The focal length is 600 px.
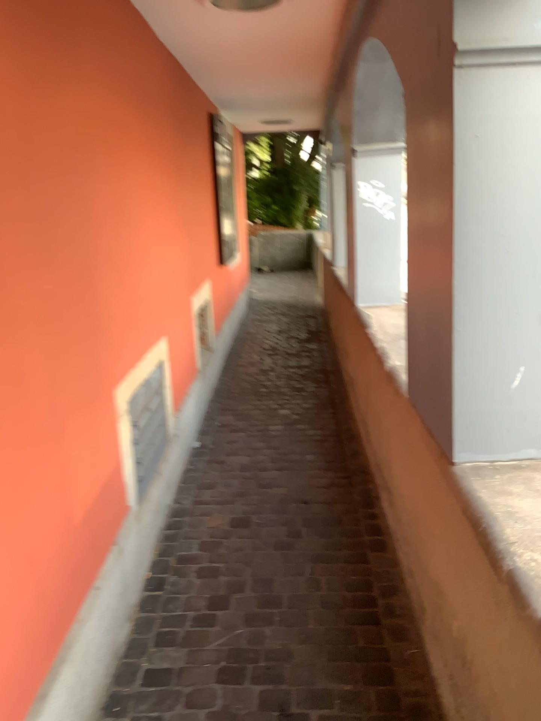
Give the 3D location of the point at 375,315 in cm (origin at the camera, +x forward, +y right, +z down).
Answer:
(298, 51, -21)

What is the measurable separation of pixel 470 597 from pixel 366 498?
155 centimetres

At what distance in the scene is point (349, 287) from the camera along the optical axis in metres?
3.80

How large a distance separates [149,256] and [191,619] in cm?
156

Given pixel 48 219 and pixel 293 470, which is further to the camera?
pixel 293 470

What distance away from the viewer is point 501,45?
4.14 ft

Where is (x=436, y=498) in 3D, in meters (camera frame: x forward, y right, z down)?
(1.58, 0.43, 0.37)

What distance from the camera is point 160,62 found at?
3.22m

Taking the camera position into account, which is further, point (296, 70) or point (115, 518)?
point (296, 70)

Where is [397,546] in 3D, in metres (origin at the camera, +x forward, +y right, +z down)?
(2.19, 0.46, 0.68)

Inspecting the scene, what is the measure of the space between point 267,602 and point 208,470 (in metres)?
1.13

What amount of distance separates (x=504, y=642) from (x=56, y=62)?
70.5 inches

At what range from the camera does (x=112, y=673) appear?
1860mm

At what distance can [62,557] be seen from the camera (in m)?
1.58

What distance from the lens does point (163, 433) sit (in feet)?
10.0

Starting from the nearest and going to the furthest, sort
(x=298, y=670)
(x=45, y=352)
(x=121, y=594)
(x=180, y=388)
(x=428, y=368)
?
(x=45, y=352) < (x=428, y=368) < (x=298, y=670) < (x=121, y=594) < (x=180, y=388)

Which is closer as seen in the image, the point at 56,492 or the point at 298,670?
the point at 56,492

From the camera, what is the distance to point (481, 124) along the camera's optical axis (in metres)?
1.31

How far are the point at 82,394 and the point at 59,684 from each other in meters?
0.76

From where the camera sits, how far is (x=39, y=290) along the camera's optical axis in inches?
59.4

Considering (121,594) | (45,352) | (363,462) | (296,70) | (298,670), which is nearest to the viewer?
(45,352)

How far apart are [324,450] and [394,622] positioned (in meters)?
1.42

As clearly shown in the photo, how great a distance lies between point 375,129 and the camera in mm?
3318
